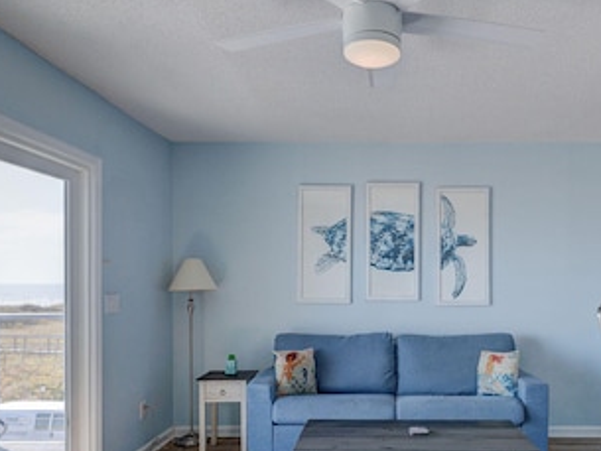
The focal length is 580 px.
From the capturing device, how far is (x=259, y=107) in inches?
159

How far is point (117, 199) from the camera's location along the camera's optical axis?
4.11 metres

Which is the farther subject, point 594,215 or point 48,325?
point 594,215

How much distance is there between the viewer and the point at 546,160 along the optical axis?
15.3ft

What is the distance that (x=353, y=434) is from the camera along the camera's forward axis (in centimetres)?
304

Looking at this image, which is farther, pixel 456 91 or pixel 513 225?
pixel 513 225

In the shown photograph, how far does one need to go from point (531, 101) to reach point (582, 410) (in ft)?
8.43

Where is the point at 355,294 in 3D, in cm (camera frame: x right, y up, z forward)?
(48, -59, 477)

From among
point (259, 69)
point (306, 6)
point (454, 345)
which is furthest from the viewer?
point (454, 345)

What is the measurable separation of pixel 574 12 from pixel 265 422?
3.03 metres

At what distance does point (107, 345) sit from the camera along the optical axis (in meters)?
3.83

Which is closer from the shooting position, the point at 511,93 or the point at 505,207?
the point at 511,93

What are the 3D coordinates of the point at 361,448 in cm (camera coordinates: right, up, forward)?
(31, -113, 277)

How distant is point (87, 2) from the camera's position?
2.69 metres

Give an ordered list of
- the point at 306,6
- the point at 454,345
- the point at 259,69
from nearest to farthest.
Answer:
the point at 306,6 < the point at 259,69 < the point at 454,345

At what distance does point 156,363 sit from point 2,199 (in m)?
1.97

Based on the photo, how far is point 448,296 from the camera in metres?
4.63

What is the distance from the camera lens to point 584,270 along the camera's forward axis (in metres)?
4.52

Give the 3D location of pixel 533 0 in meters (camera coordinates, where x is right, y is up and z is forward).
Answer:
(0.98, 0.92, 2.42)

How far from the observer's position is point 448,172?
477cm

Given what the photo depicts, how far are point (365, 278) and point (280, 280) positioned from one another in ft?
2.33

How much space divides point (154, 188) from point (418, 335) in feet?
7.78

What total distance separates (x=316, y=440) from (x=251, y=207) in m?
2.42
